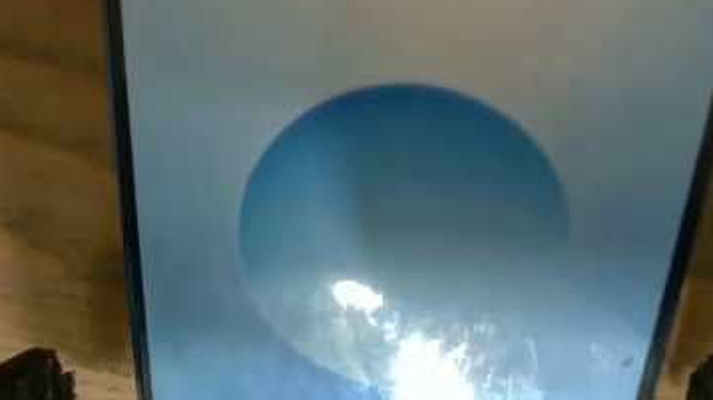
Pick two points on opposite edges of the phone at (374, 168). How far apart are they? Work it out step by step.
True span ≈ 7.6 cm
Edges: (120, 168), (710, 168)
Span in pixels = 710 - 120 = 590 px
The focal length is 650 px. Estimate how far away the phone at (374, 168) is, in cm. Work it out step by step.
Distance from the camera = focal length × true span / span in pixels = 650 × 7.6 / 590 = 8.4 cm
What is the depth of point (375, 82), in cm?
8.0
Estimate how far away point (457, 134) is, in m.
0.082
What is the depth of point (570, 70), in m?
0.079
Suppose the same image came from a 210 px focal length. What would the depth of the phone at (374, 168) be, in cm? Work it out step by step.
Distance from the camera = focal length × true span / span in pixels = 210 × 7.6 / 590 = 2.7 cm
